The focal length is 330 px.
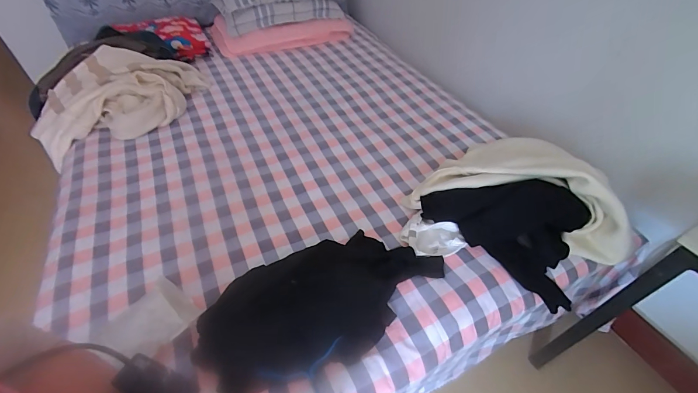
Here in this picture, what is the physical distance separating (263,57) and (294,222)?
108.0 centimetres

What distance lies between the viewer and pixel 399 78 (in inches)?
60.06

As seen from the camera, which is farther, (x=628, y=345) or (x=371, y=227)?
(x=628, y=345)

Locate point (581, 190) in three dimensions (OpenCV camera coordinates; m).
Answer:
(0.563, -0.013, 0.789)

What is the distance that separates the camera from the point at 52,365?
0.912 feet

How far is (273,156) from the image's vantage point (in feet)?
3.681

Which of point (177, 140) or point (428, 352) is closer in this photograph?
point (428, 352)

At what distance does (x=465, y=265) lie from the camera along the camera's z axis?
2.717ft

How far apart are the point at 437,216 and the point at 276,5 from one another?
1.370 metres

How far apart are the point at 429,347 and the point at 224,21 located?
177.5 centimetres

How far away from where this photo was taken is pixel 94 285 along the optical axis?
76.1cm

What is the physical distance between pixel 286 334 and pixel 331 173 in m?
0.549

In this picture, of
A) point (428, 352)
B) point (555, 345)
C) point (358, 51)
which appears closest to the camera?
point (428, 352)

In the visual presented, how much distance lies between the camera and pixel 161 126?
1196 millimetres

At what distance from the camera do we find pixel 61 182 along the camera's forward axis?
3.437 feet

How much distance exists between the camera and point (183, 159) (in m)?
1.097

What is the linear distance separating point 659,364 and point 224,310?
1468 millimetres

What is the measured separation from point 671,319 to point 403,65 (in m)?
1.441

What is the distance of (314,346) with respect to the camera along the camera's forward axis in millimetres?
662

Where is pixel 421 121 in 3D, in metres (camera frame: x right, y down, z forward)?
(0.288, -0.298, 1.290)

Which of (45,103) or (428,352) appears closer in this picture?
(428,352)

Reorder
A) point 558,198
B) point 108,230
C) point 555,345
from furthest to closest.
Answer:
point 555,345
point 108,230
point 558,198

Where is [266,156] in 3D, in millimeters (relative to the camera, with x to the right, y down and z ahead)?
(-284, -138, 1117)
